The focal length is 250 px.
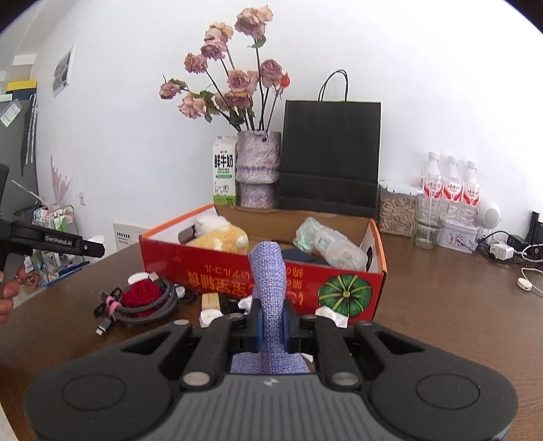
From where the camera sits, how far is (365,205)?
59.2 centimetres

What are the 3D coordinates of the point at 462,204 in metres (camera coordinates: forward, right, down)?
(0.540, 0.520, -0.112)

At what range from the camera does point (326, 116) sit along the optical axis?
571 millimetres

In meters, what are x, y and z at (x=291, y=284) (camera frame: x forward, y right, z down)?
(0.280, 0.021, 0.044)

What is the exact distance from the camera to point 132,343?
0.069 meters

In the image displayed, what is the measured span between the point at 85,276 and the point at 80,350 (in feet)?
0.666

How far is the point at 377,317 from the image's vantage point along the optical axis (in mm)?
289

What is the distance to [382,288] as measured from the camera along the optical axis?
0.253 meters

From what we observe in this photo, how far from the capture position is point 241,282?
30.0 centimetres

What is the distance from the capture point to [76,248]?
0.630 ft

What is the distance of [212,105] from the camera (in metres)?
0.628

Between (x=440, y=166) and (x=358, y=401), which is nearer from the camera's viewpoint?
(x=358, y=401)

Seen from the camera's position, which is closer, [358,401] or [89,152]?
[358,401]

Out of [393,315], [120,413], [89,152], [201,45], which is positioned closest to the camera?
[120,413]

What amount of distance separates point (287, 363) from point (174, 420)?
0.081 m

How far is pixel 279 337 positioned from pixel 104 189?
4.747 feet

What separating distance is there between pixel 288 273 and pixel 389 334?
7.80 inches

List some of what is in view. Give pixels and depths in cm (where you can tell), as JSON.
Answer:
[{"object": "small wooden block", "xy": [210, 300], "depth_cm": 30.0}, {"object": "folded lilac woven cloth", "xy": [268, 271], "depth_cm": 13.2}, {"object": "coiled cable", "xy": [149, 307]}]
